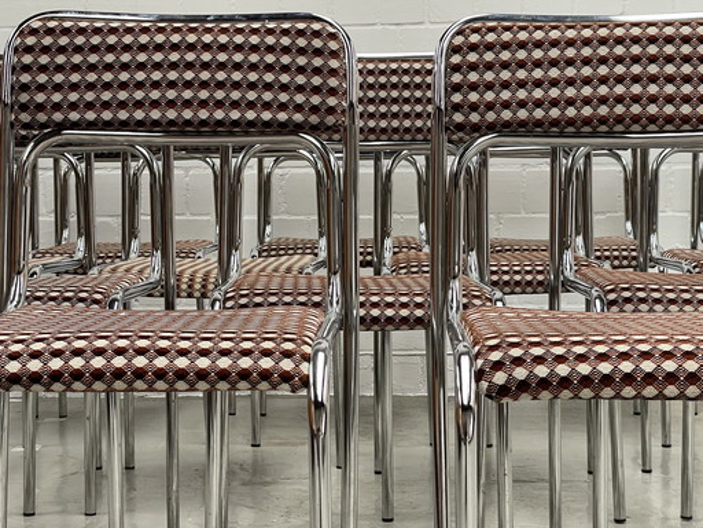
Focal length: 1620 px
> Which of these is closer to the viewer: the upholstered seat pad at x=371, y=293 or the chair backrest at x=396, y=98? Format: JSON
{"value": "upholstered seat pad"}
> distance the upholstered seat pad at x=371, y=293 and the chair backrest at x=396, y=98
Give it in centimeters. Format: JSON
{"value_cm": 59}
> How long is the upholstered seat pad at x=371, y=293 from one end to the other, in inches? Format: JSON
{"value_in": 15}
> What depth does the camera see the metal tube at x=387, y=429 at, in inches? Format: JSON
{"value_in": 107}
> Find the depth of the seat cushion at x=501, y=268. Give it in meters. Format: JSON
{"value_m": 2.88}
